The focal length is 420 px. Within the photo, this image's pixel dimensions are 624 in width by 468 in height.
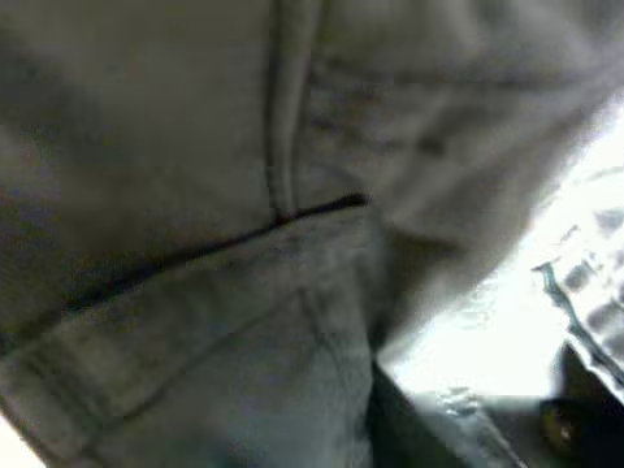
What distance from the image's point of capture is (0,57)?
0.187 feet

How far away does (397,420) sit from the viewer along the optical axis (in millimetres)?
65

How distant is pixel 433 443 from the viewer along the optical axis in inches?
2.31

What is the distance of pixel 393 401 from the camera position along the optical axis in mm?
71
